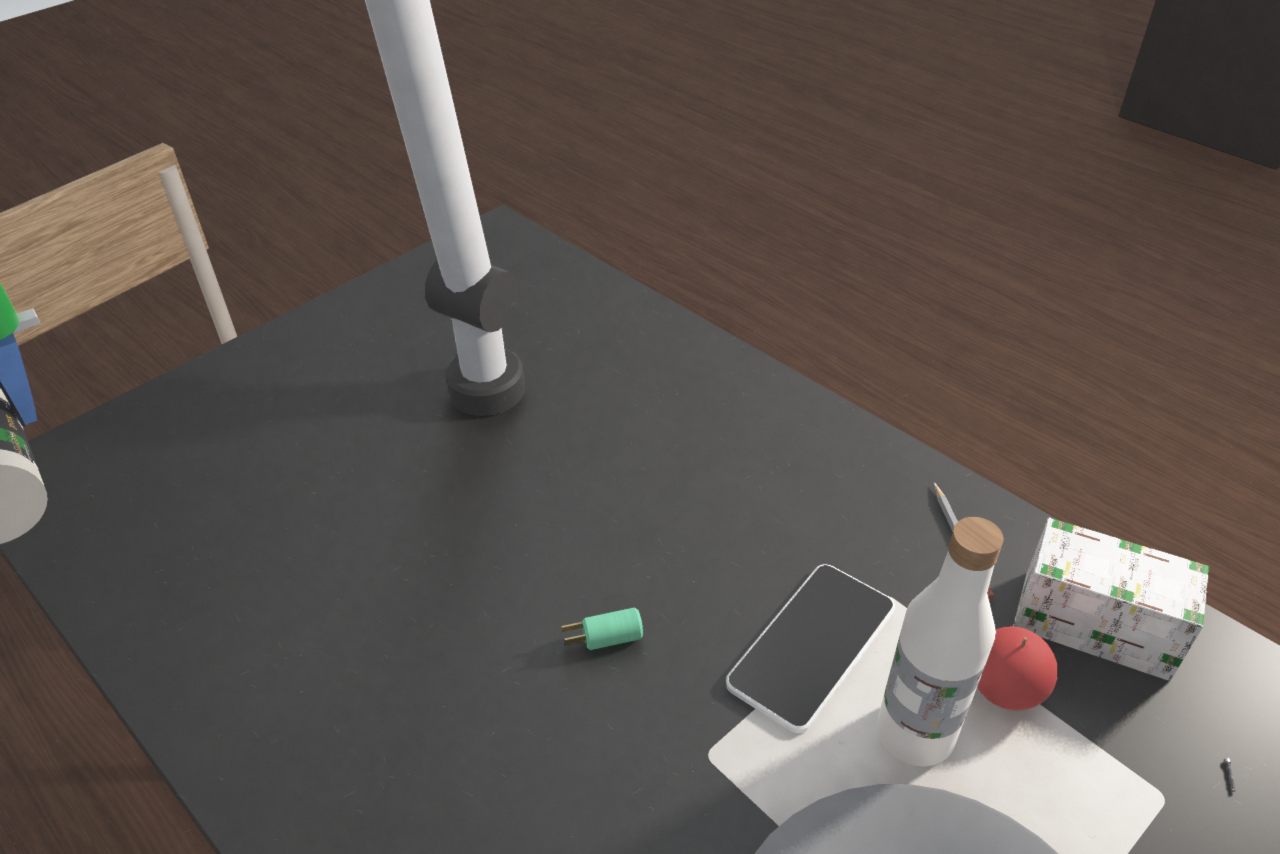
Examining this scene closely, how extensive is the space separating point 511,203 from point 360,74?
1076 mm

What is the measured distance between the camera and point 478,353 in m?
1.030

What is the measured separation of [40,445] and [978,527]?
36.00 inches

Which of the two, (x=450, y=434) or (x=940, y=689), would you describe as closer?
(x=940, y=689)

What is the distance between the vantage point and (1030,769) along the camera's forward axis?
30.53 inches

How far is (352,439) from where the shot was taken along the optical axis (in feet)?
3.439

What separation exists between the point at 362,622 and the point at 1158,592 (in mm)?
645

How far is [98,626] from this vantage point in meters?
0.885

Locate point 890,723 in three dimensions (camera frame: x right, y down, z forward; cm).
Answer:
(18.6, 22.0, 76.9)

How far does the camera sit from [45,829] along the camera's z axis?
5.440 feet

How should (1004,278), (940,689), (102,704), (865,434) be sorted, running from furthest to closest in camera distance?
(1004,278) > (102,704) > (865,434) > (940,689)

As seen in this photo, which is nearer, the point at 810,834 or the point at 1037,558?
the point at 810,834

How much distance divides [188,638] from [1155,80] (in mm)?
3307

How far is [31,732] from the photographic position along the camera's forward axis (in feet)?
5.857

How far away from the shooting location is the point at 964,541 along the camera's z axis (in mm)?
638

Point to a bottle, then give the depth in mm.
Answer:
[942, 650], 683 mm

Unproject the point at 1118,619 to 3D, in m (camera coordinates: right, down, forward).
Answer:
(0.375, 0.151, 0.810)

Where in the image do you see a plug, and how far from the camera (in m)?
(607,629), 0.844 m

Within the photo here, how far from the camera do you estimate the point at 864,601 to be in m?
0.880
